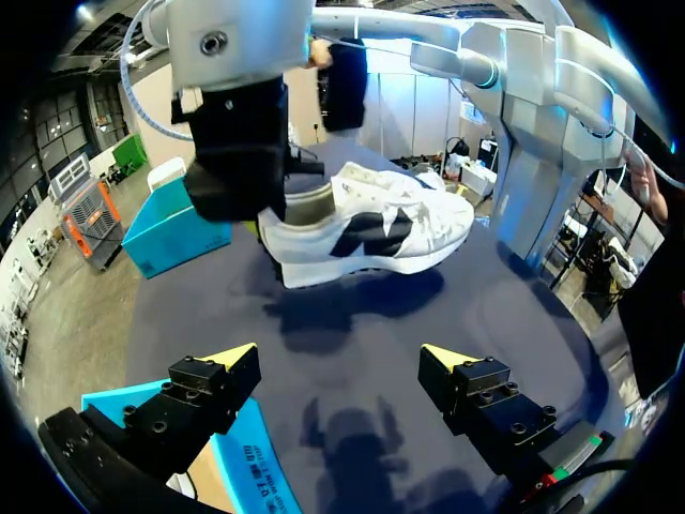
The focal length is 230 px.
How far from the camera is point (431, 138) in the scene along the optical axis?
249.9 cm

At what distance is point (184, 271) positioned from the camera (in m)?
0.49

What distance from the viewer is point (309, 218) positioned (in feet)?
0.85

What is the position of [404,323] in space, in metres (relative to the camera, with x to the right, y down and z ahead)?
(0.107, 0.104, 0.362)

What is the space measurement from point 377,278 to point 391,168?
542mm

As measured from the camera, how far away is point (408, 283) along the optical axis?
42.1 centimetres

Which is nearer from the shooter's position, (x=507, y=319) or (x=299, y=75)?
(x=507, y=319)

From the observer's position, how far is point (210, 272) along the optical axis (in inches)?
19.07

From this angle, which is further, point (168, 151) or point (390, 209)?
point (168, 151)

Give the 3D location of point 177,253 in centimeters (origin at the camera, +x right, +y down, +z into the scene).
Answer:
(-43.5, -2.4, 48.8)

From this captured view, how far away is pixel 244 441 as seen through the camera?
17.5cm

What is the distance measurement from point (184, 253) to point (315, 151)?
778 millimetres

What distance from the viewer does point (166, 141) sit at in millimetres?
1640

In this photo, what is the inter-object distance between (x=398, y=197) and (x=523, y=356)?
356 millimetres

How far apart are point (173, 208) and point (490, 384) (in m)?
1.01

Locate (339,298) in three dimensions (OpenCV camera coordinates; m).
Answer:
(-0.002, 0.066, 0.411)

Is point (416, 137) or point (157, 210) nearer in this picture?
point (157, 210)

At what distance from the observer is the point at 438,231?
9.95 inches

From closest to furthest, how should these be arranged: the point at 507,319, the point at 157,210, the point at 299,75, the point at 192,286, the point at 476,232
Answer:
the point at 507,319 → the point at 192,286 → the point at 476,232 → the point at 157,210 → the point at 299,75

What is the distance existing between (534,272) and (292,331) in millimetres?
562

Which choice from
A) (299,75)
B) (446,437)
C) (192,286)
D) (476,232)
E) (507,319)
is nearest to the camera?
(446,437)

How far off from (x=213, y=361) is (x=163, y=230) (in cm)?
53.9

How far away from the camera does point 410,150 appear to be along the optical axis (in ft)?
8.34
